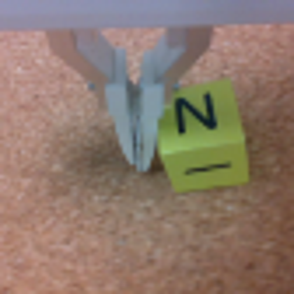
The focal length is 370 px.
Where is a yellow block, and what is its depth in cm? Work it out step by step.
Position in the image: (201, 138)
Edges: (192, 89), (208, 186)
Apparent span = √((208 - 192)² + (186 - 89)²) = 98 px
Real span ≈ 4.6 cm
Depth = focal length · real span / apparent span = 370 · 4.6 / 98 = 17.4 cm
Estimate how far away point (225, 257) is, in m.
0.15
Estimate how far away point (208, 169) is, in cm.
17.1
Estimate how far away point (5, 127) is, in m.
0.23
